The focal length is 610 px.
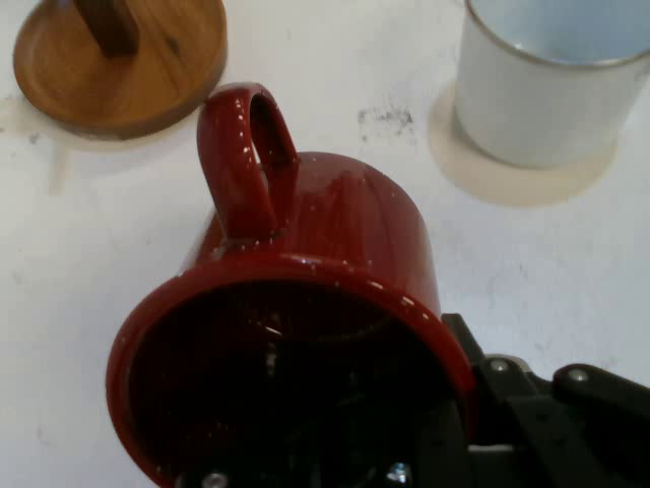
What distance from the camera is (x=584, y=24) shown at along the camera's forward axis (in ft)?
1.167

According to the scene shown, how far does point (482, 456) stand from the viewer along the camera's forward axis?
11.0 centimetres

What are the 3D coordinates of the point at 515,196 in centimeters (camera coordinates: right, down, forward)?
(10.9, -2.7, 35.4)

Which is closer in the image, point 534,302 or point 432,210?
point 534,302

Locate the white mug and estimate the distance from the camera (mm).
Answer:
(554, 87), 286 mm

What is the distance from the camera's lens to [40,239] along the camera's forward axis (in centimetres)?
38.3

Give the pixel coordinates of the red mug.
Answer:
[305,305]

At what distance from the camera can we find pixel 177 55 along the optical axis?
1.357 ft

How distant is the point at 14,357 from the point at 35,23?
0.233 meters

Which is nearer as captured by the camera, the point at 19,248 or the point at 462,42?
the point at 462,42

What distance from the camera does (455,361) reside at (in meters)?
0.133

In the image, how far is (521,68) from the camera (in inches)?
11.17

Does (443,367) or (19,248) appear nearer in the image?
(443,367)

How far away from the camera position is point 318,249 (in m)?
0.128

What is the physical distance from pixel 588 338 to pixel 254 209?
24.4 cm

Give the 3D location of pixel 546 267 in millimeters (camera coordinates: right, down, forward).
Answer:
(119, 13, 334)

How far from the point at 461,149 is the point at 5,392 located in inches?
11.64

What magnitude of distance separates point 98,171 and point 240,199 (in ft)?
0.990

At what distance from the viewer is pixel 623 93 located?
292mm
